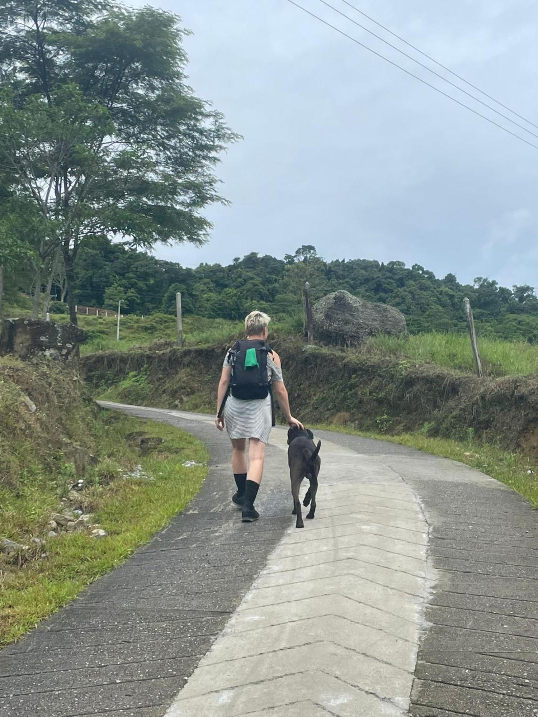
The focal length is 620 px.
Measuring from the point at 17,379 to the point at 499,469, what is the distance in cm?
626

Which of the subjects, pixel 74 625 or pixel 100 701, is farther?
pixel 74 625

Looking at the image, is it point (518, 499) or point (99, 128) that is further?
point (99, 128)

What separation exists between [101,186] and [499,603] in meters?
15.3

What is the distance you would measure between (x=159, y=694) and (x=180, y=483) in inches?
179

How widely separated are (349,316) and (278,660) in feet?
50.1

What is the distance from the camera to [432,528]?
5.03 meters

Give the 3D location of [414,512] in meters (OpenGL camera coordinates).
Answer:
(1.30, -1.38, -5.52)

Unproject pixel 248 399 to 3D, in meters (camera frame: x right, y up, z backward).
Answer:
(-0.19, -0.37, -5.48)

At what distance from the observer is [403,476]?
739 cm

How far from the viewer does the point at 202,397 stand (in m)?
21.2

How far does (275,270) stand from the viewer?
4272cm

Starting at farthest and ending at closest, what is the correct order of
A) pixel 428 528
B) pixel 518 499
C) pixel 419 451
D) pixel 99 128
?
pixel 99 128
pixel 419 451
pixel 518 499
pixel 428 528

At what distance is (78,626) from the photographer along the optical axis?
341 cm

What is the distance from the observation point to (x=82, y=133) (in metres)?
14.4

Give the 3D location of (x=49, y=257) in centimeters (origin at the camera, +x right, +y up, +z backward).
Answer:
(-583, 268, -1642)

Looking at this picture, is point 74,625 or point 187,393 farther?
point 187,393

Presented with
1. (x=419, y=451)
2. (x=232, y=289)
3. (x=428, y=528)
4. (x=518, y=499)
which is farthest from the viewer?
(x=232, y=289)

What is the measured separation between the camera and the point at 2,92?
14508 millimetres

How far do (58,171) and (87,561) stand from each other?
12872mm

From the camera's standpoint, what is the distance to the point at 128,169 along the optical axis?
16.3m

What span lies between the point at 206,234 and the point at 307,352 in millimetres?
5228

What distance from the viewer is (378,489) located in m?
6.41
